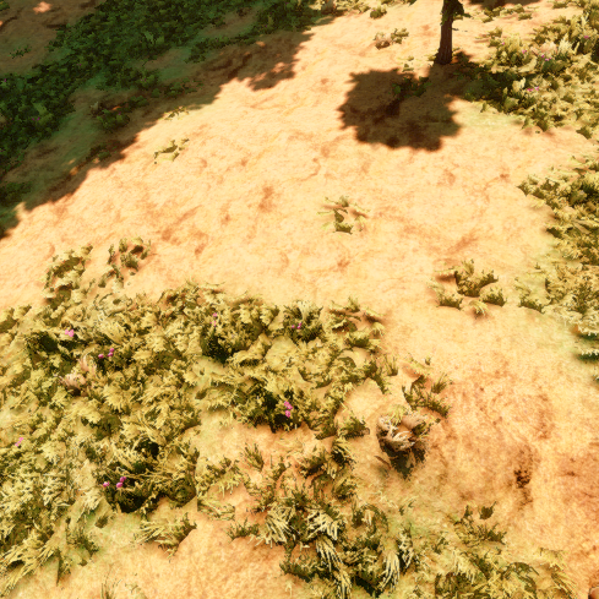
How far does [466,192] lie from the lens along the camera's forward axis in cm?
582

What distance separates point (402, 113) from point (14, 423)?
7.77 metres

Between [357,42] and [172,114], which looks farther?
[357,42]

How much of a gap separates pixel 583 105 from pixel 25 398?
9364 millimetres

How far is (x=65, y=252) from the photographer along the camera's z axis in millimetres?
6409

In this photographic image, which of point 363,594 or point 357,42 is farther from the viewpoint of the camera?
point 357,42

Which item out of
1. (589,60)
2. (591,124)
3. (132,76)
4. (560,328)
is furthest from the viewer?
(132,76)

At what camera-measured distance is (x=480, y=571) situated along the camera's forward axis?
381cm

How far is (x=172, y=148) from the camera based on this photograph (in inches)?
300

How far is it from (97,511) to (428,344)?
12.5ft

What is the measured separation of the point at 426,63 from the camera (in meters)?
8.26

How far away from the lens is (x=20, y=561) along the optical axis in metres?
3.89

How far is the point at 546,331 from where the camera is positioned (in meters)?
4.41

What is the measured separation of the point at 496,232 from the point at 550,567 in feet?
12.5

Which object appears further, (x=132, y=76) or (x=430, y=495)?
(x=132, y=76)

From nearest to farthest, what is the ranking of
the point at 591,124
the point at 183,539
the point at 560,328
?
the point at 183,539
the point at 560,328
the point at 591,124

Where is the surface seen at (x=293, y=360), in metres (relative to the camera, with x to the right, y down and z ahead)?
(-0.07, 0.68, 4.43)

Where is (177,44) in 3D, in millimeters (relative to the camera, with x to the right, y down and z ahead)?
(-3588, -7500, 11263)

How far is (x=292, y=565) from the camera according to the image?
11.7ft

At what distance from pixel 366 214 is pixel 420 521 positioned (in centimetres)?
390

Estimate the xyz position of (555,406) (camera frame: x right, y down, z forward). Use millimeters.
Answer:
(2607, 1074, 3991)

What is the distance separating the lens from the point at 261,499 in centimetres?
366

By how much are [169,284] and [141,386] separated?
154cm
